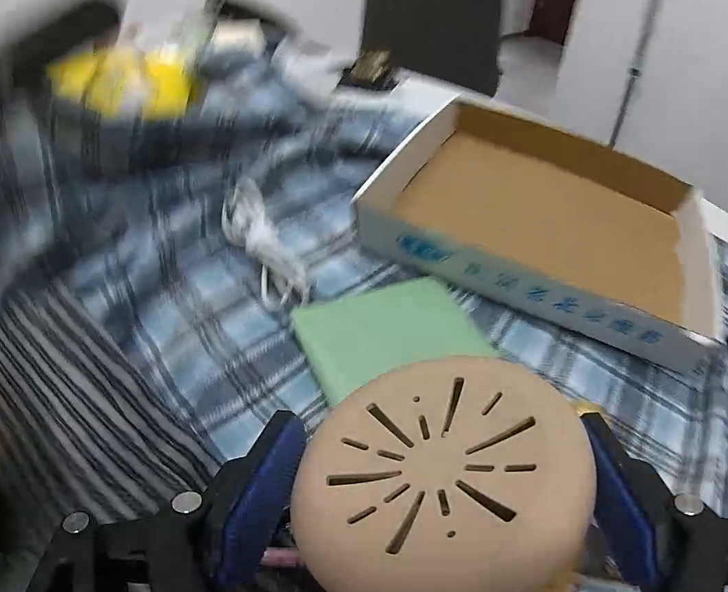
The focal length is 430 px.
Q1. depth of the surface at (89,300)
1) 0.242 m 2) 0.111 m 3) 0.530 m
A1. 1

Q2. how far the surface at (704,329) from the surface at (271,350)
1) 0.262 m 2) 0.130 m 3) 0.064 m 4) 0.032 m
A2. 1

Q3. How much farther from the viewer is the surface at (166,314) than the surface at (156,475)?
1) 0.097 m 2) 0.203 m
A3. 1

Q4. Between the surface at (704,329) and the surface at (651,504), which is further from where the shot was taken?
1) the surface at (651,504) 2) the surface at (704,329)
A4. 2

